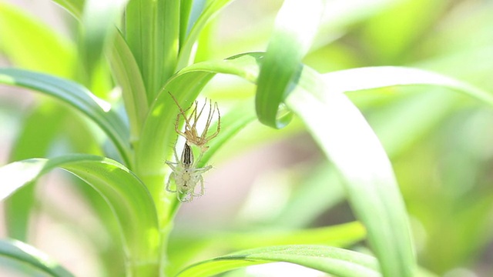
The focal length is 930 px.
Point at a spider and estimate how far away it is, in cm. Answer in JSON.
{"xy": [192, 124], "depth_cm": 20.6}
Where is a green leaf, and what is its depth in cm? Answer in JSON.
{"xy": [167, 117], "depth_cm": 18.1}
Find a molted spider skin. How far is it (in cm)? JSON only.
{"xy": [186, 176], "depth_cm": 19.6}
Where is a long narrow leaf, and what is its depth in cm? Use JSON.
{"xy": [129, 85], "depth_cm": 18.3}
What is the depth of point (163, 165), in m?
0.190
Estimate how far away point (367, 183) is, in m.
0.139
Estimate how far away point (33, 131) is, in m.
0.253
